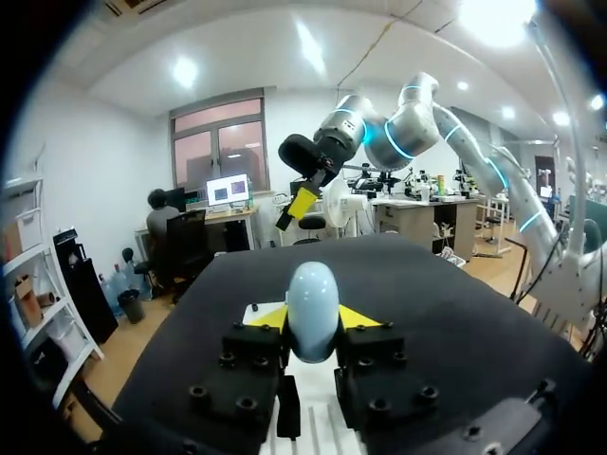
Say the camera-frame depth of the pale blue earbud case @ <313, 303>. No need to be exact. It's about 8 cm away.
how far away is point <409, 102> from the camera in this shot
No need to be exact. 31 cm, roughly.
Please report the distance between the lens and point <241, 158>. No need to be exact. Point <241, 158> sits about 267 cm away.
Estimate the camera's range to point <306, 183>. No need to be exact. Looks like 27 cm.
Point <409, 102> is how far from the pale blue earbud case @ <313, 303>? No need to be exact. I'd say 42 cm.
